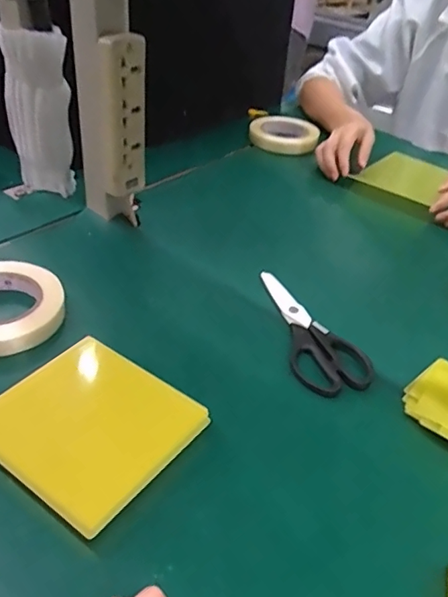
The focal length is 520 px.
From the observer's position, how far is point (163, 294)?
644 mm

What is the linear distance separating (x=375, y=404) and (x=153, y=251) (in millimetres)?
338

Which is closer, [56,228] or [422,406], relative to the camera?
[422,406]

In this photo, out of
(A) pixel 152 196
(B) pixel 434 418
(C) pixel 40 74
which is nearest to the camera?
(B) pixel 434 418

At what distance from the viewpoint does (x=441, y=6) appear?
91.5 cm

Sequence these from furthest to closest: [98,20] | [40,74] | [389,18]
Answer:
[389,18], [40,74], [98,20]

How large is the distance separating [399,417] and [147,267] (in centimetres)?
35.1

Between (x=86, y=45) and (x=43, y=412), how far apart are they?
1.254 feet

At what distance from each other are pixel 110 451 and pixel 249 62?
2.820 feet

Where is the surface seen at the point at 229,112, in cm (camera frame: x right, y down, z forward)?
(1.1, -35.8, 103.7)

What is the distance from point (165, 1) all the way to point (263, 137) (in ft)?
0.816

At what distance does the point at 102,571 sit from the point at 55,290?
0.269m

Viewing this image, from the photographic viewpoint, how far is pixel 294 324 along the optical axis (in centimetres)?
53.9

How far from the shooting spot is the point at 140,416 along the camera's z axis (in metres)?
0.428

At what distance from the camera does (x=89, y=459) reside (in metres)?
0.421

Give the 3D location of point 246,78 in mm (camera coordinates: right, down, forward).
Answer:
(43, -422, 1040)

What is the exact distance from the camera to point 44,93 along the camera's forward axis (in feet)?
2.011

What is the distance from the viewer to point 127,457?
0.423 metres

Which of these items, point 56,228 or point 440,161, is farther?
point 440,161

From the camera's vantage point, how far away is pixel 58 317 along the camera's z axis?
0.491m

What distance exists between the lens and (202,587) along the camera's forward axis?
0.331 meters

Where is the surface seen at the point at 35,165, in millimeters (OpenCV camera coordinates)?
(-244, -171, 685)

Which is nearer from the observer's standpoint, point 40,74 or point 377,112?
point 40,74
